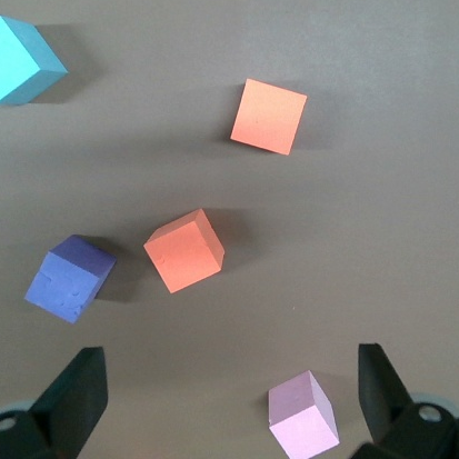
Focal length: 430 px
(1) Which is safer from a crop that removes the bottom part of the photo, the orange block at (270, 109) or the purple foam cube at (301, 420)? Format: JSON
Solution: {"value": "the orange block"}
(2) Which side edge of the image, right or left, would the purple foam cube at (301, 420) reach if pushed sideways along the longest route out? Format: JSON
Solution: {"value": "left"}
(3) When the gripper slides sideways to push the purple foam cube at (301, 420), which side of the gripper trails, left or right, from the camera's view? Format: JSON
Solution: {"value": "left"}
